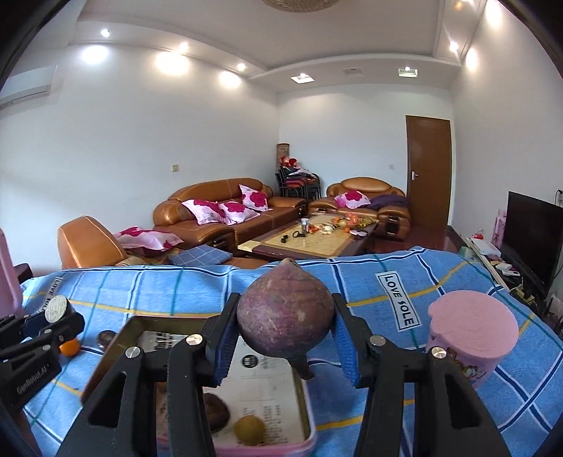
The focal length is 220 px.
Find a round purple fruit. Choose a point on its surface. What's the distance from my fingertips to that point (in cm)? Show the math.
Where the fingertips would meet: pixel (285, 301), depth ≈ 12.9 cm
Round purple fruit: pixel (285, 319), depth ≈ 8.5 cm
Ahead = object depth - fingertip depth = 8.5 - 12.9 = -4.4 cm
Right of the fingertips ≈ 0.0 cm
Down from the fingertips ≈ -0.5 cm
Total distance = √(ahead² + right² + down²) = √((-4.4)² + 0.0² + (-0.5)²) = 4.4 cm
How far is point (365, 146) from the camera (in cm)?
354.4
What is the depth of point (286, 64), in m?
2.81
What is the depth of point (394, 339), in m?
0.21
